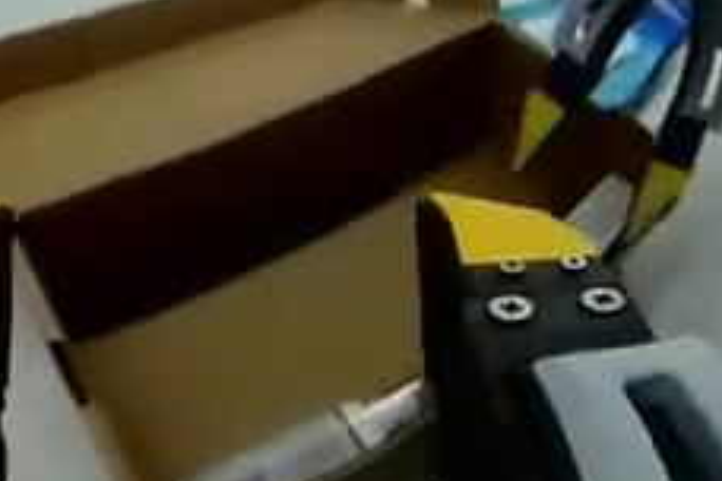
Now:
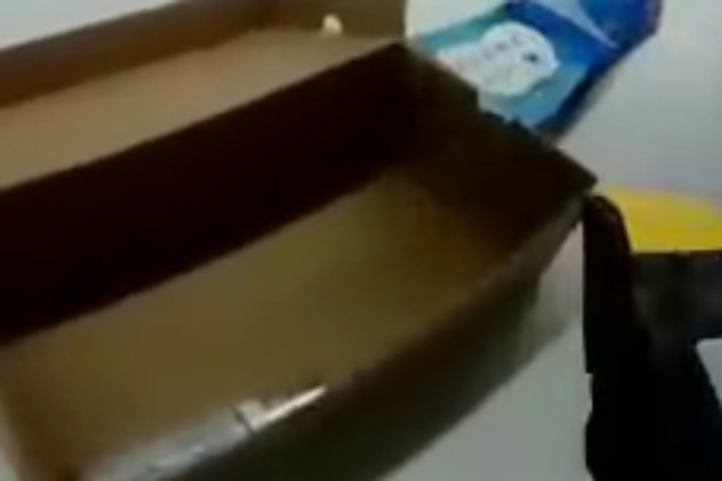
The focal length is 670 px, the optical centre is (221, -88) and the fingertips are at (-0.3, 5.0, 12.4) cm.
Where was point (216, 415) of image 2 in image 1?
[320, 420]
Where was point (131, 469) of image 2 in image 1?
out of view
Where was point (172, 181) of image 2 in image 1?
[267, 169]
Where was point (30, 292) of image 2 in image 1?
[112, 288]
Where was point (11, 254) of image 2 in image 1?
[92, 244]
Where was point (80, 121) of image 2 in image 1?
[159, 99]
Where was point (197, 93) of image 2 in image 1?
[286, 72]
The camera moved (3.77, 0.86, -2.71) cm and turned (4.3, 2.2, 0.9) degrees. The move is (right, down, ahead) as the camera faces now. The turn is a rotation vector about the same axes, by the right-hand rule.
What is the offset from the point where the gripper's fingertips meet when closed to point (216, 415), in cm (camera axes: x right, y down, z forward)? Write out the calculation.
Match in image 1: (320, 420)
Lens distortion: too large to triangulate
Estimated depth ≈ 25.0 cm
Right of the camera ≈ -0.2 cm
Down from the camera ≈ 23.7 cm
Offset = (right, down, depth) − fingertips = (-0.2, 23.7, 25.0) − (-0.3, 5.0, 12.4) = (0.1, 18.7, 12.6) cm
Between the fingers? no
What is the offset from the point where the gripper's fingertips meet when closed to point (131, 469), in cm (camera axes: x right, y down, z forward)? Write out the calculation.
Match in image 1: out of view, so can't triangulate
Estimated depth ≈ 20.2 cm
Right of the camera ≈ -3.7 cm
Down from the camera ≈ 22.9 cm
Offset = (right, down, depth) − fingertips = (-3.7, 22.9, 20.2) − (-0.3, 5.0, 12.4) = (-3.4, 17.9, 7.8) cm
Between the fingers? no
